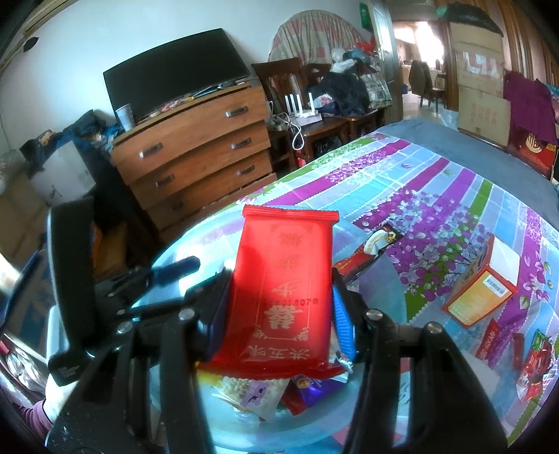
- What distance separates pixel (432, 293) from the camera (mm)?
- 302 millimeters
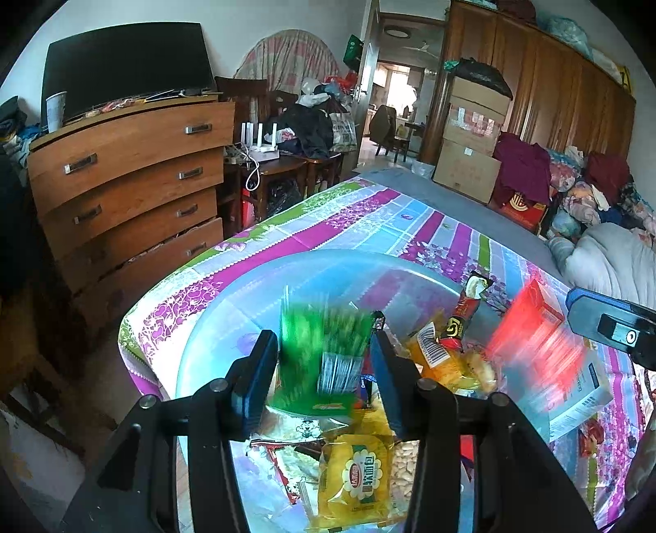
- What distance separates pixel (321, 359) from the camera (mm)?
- 112 millimeters
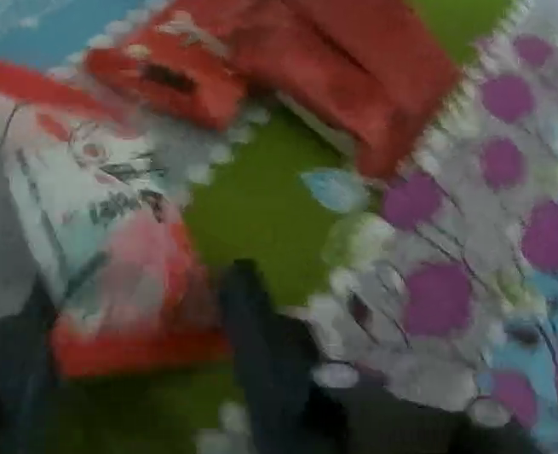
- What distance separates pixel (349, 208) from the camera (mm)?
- 145 millimeters
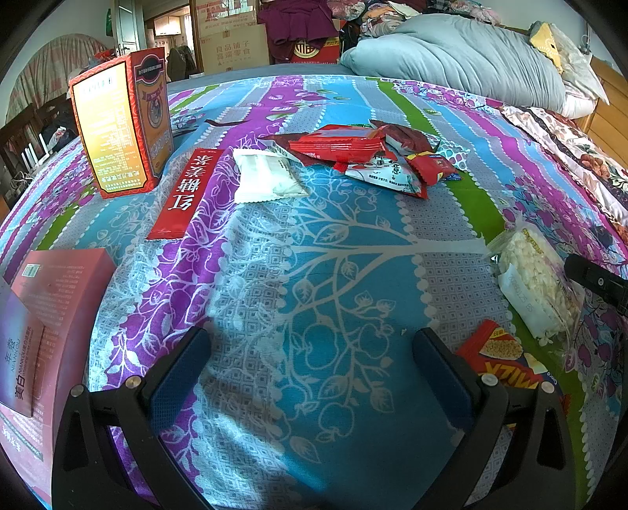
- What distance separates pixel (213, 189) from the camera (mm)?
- 165 millimeters
